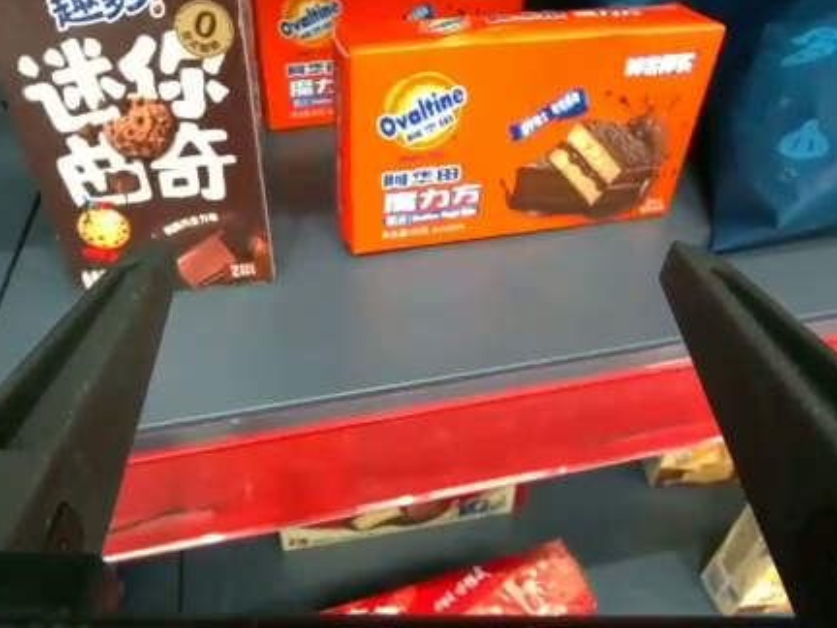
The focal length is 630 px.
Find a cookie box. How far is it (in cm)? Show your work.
Pixel: (140, 115)
Edge pixels: (14, 118), (252, 96)
Apparent size = sqrt((252 - 14)^2 + (118 - 96)^2) = 239 px
Actual size ≈ 8.7 cm
Distance from the camera = focal length * actual size / apparent size = 630 * 8.7 / 239 = 22.9 cm
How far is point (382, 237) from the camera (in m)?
0.302
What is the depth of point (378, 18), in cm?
39.5
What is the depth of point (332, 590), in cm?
59.1
